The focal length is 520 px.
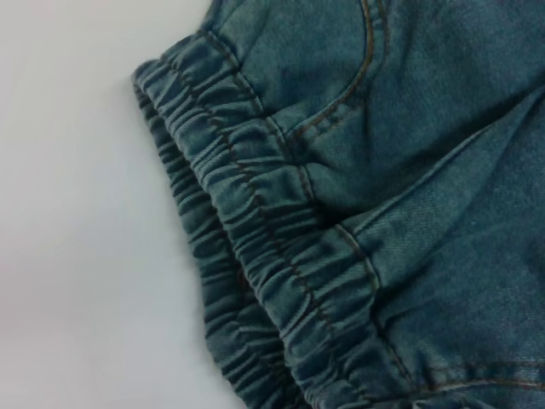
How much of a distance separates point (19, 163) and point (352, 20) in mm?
178

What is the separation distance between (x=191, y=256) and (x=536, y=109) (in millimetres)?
174

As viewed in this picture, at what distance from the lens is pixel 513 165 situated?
0.23 m

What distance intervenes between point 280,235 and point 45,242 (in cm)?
11.2

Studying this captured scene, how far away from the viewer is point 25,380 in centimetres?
23.7

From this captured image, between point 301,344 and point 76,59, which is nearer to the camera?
point 301,344

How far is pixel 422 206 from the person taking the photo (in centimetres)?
22.0

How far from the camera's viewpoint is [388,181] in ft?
0.80

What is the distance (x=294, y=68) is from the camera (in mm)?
253

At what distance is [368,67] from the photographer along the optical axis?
25.5cm

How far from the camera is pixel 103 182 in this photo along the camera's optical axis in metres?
0.25

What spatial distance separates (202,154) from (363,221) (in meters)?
0.08

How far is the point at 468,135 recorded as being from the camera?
251mm

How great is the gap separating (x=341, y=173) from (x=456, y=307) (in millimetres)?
78

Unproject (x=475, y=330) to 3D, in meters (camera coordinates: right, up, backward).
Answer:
(0.091, -0.054, -0.229)

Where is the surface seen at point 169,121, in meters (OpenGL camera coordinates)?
(-0.045, 0.040, -0.240)

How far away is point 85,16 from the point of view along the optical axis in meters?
0.27

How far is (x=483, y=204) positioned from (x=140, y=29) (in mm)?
185

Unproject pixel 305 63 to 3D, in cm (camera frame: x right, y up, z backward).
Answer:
(1.9, 7.0, -25.4)
